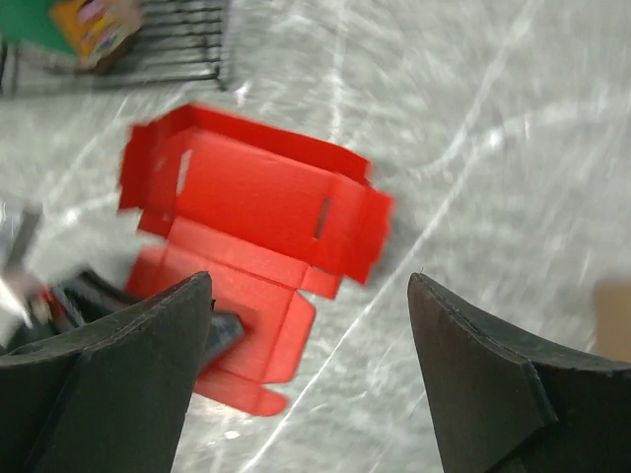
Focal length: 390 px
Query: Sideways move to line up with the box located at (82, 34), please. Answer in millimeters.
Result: Maybe 191 mm left.
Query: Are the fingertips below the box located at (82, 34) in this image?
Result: Yes.
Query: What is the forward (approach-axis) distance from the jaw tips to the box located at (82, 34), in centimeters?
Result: Roughly 23.9 cm ahead of the tips.
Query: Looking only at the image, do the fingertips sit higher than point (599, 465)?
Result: Yes.
